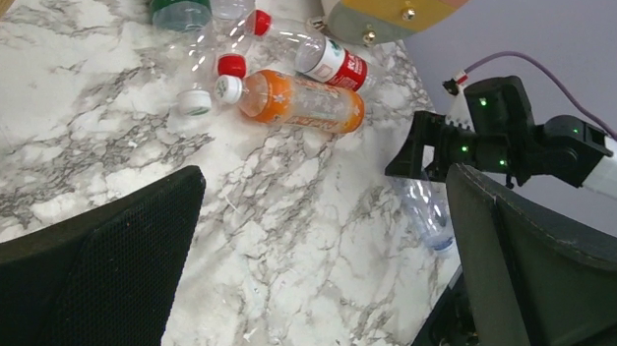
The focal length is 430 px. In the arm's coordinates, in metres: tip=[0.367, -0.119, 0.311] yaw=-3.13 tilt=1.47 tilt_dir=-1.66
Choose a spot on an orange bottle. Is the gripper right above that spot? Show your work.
Orange bottle: pixel (280, 99)
Spot straight below the gripper: (54, 286)
Offset right in the picture ≈ 0.152 m
Offset up in the picture ≈ 0.217 m
Picture right, in the arm's axes = (cos(yaw), sin(yaw)) = (cos(-3.13), sin(-3.13)) = (-1.000, -0.012)
Picture up, in the arm's axes = (-sin(yaw), cos(yaw)) = (0.012, -1.000)
Move = offset right × picture right + offset up × picture up = 0.152 × (-1.000, -0.012) + 0.217 × (0.012, -1.000) = (-0.149, -0.219) m
Goal = tip + move = (0.367, -0.119) + (-0.149, -0.219) = (0.218, -0.338) m
Length of the move = √((-0.149)² + (-0.219)²) = 0.265 m
Lined up (within 0.02 m)? 0.265 ≥ 0.02, so no
